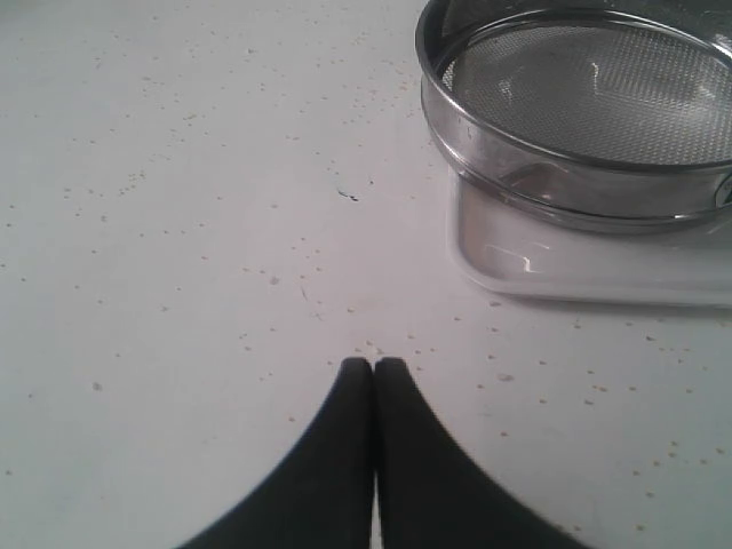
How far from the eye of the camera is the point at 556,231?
28.6 cm

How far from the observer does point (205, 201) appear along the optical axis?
32.7 centimetres

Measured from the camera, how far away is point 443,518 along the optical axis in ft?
0.211

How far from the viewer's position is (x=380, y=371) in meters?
0.109

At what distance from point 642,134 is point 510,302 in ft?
0.426

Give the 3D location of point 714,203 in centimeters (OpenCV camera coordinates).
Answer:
(15.7, -2.1, 25.5)

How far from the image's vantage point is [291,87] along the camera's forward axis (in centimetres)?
39.5

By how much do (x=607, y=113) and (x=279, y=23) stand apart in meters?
0.264

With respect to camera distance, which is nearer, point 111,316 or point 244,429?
point 244,429

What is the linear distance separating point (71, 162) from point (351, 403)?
1.091ft

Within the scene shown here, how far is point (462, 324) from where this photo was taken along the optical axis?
10.25 inches

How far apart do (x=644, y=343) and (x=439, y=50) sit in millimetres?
204

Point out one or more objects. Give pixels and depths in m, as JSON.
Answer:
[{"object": "tray", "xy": [572, 269], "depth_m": 0.273}, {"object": "sieve", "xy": [583, 114], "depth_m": 0.326}]

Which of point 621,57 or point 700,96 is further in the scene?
point 621,57

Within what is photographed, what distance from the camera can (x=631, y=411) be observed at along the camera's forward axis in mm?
228

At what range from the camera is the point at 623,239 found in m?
0.277

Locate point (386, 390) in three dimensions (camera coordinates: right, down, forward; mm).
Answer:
(4, 25, 100)

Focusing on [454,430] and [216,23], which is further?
[216,23]
